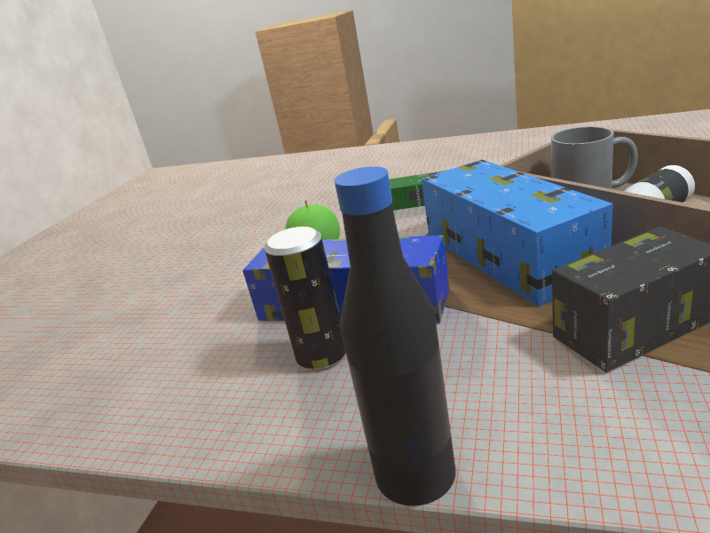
How much distance separates the camera from the bottle located at 392,348? [centimetres] ~31.8 cm
The bottle located at 392,348 and pixel 665,187: distance? [centimetres] ~49.8 cm
what is distance between the box located at 515,224 and the can located at 306,297
[centimetres] ~22.3 cm
In this picture, how far from the camera is the box located at 515,224? [centimetres] ~54.9 cm
Which is nearer in depth, pixel 493,228 or the can located at 306,297? the can located at 306,297
